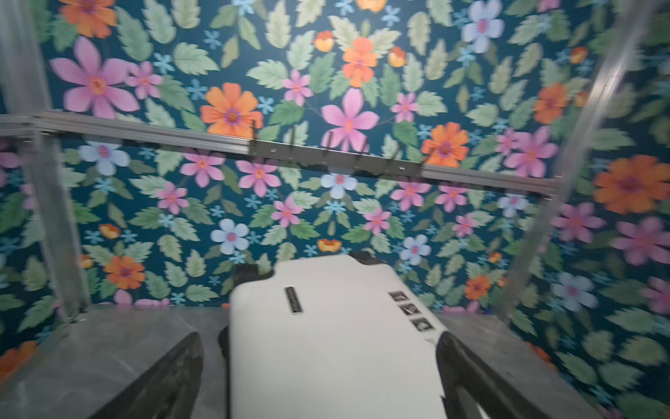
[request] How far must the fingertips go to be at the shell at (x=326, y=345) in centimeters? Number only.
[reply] 23.2
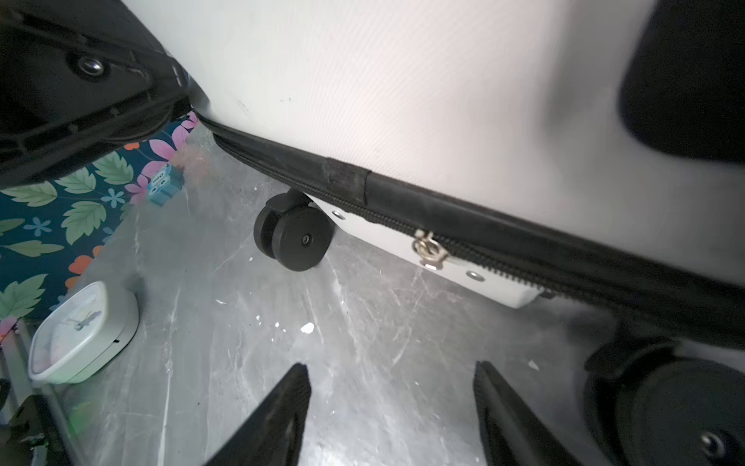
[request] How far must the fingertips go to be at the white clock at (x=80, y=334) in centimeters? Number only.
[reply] 39.1
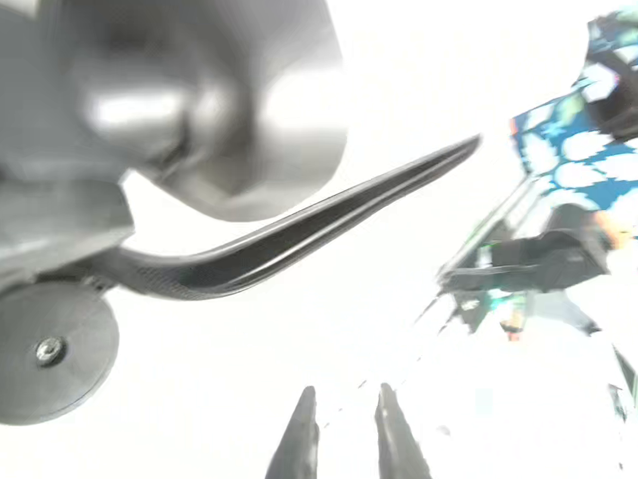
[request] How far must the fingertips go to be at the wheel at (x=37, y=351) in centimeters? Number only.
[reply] 19.1
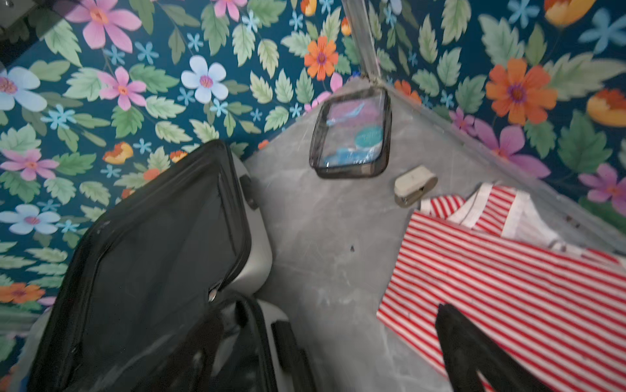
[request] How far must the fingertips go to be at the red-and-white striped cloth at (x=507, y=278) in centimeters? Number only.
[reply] 25.5
